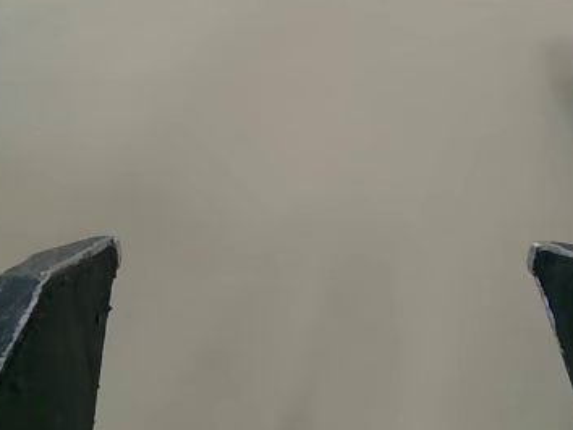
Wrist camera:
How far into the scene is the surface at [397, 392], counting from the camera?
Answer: 0.173 m
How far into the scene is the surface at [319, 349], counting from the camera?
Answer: 0.185 m
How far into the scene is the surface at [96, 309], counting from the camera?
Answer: 0.093 m
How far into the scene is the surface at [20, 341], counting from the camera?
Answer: 0.066 m
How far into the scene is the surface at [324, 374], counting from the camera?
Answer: 0.179 m
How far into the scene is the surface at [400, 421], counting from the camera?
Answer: 0.167 m
